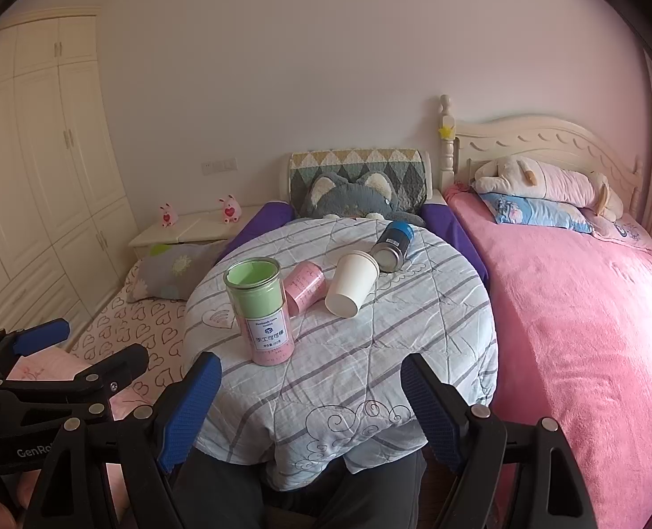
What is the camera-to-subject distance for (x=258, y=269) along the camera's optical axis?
0.320 meters

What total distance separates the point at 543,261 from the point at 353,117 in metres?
1.110

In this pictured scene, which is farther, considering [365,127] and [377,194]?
[365,127]

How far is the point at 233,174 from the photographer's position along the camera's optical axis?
5.121ft

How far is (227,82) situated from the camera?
1.258 metres

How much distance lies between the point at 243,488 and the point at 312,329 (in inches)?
12.86

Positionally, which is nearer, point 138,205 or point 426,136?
point 426,136

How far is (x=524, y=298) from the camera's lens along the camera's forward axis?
0.618 m

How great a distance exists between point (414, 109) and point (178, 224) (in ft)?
5.138

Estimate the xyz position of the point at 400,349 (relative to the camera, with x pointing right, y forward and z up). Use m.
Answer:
(0.101, 0.346, -0.113)

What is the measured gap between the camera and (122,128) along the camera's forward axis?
1435mm

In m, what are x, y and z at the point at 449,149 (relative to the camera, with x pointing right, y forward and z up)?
(0.641, 1.231, 0.601)

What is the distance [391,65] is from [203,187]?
135.3 centimetres

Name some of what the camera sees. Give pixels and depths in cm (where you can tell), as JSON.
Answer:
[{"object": "small pink can", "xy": [302, 287], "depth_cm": 41.4}, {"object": "white paper cup", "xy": [352, 282], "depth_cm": 41.0}, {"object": "tall green-and-pink canister", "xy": [261, 313], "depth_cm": 30.1}, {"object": "pink bed", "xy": [580, 336]}, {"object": "striped quilt", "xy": [359, 358], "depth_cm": 34.4}, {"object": "blue can", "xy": [392, 245], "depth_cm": 48.2}]

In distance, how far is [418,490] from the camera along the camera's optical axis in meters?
0.327

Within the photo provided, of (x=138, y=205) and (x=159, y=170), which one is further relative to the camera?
(x=138, y=205)

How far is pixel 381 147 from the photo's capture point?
4.426ft

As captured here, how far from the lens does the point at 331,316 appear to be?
422 millimetres
